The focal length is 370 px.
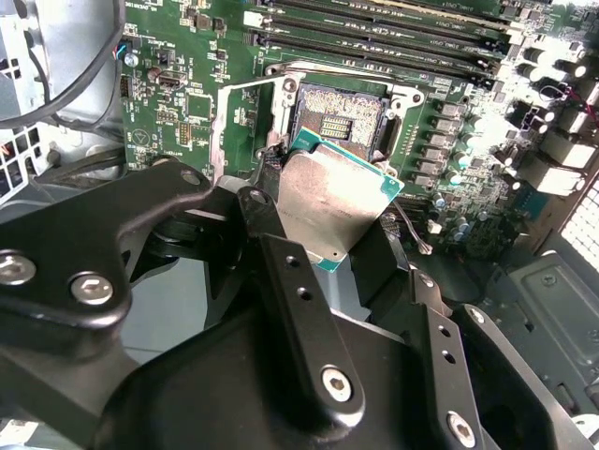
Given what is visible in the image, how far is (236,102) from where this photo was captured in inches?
9.52

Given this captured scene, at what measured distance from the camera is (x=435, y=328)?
91 mm

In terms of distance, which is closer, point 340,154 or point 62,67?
point 340,154

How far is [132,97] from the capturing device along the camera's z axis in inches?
9.47

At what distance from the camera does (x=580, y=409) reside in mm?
188

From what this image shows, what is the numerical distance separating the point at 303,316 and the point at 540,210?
26.6cm

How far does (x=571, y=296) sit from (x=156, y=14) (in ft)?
0.982

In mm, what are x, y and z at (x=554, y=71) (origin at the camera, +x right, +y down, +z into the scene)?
(159, -94, 228)

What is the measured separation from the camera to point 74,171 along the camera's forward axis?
0.907 ft

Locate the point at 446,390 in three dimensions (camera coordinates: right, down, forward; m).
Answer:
(0.030, 0.034, 0.074)

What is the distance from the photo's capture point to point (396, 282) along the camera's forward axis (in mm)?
123

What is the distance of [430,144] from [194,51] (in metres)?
0.165

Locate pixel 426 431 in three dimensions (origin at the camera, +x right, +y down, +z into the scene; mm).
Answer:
(23, 38, 67)

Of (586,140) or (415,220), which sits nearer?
(586,140)

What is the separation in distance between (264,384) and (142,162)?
23.9cm

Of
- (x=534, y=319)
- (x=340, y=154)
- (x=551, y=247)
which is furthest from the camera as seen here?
(x=551, y=247)

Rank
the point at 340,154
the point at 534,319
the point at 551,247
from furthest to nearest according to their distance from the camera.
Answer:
the point at 551,247
the point at 534,319
the point at 340,154

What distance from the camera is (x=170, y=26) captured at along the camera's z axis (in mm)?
217

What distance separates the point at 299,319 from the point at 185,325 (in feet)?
0.801

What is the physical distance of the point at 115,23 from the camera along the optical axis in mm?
202

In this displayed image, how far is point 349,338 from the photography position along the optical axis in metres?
0.084

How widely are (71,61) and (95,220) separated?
0.725 feet
